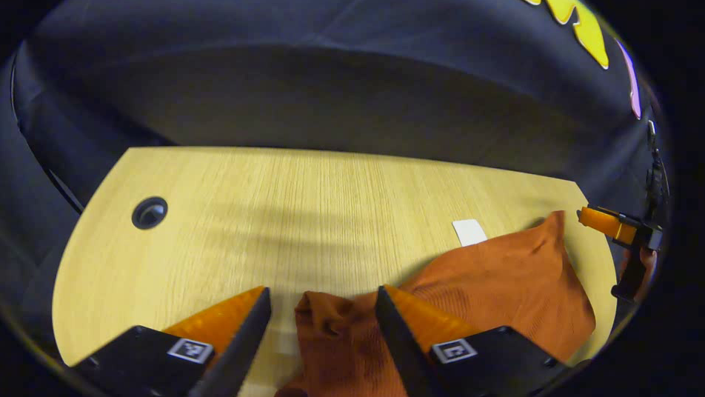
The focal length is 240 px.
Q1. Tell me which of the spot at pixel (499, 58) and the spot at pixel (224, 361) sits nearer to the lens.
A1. the spot at pixel (224, 361)

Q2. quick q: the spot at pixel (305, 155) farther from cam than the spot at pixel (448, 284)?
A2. yes

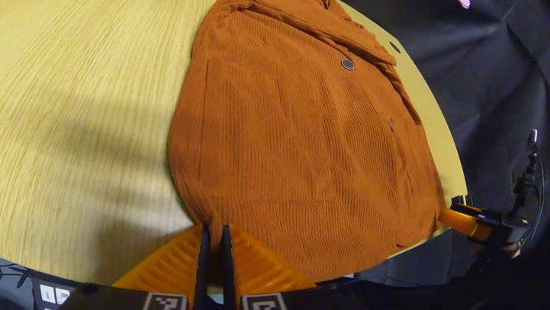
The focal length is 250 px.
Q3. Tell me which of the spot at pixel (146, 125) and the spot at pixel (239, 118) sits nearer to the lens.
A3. the spot at pixel (146, 125)

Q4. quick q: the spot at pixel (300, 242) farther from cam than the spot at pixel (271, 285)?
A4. yes

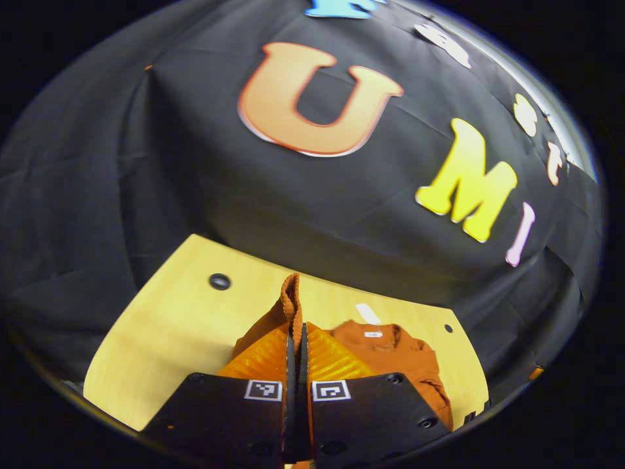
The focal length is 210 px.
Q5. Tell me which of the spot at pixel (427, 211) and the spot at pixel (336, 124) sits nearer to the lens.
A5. the spot at pixel (336, 124)

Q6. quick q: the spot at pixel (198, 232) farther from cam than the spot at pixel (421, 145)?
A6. yes

